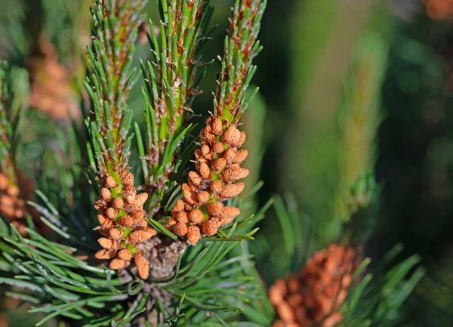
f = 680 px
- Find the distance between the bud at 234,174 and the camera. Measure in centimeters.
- 21.6 centimeters
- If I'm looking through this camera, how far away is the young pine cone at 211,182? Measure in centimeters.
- 22.0 centimeters
